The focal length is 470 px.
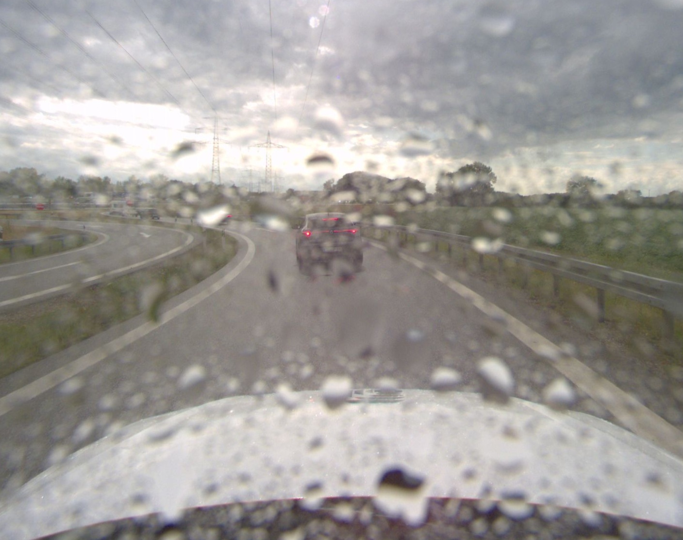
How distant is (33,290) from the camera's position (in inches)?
402

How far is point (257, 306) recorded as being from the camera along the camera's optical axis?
8142 mm

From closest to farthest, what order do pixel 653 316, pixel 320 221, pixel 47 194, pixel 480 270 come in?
pixel 653 316, pixel 480 270, pixel 320 221, pixel 47 194

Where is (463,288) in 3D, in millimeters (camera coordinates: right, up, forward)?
(2281, -321, 8755)

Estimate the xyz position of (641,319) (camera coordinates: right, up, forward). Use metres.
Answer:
(3.87, -0.62, 6.04)

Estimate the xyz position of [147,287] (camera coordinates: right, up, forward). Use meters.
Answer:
(-3.86, -0.31, 9.73)

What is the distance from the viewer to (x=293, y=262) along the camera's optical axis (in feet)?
47.9

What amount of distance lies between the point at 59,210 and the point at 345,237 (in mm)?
48061

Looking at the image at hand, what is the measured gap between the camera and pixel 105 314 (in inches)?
308

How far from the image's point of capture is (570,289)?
8.39 meters

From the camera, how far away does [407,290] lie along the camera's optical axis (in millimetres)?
8914

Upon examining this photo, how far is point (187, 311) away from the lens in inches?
320

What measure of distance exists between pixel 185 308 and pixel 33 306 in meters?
2.64

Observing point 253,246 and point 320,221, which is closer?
point 320,221

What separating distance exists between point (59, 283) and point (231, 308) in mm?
5187

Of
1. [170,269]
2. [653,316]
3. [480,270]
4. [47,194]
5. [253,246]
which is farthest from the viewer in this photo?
[47,194]

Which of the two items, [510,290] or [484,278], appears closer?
[510,290]

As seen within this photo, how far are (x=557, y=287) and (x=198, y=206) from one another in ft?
52.6

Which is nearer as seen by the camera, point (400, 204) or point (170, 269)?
point (170, 269)

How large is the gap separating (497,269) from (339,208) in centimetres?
413

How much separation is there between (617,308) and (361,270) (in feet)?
20.5

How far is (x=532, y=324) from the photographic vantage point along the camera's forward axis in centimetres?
585

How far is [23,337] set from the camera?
20.3 ft
